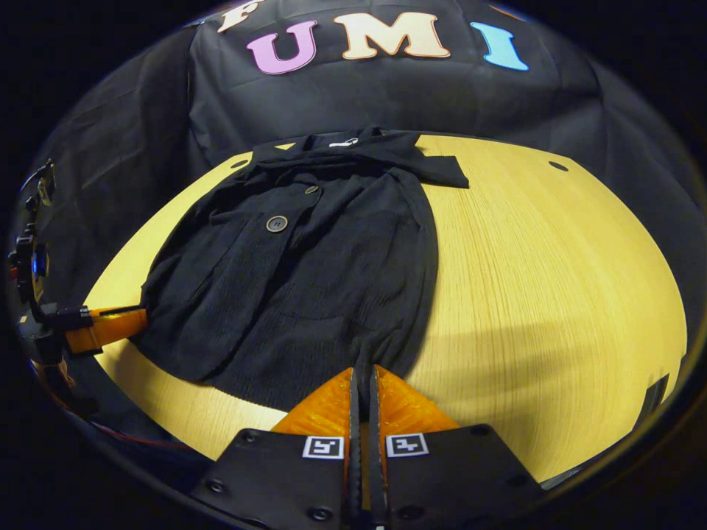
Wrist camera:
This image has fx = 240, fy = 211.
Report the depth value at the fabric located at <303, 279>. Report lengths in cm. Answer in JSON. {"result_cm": 19.5}
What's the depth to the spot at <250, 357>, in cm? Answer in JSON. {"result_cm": 14.5}
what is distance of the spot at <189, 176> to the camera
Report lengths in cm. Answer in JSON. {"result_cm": 88.0}
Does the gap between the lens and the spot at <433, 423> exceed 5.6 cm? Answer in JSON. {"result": true}
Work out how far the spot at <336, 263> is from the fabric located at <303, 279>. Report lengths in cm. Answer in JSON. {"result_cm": 3.1}
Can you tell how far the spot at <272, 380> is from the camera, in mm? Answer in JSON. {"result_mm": 133}
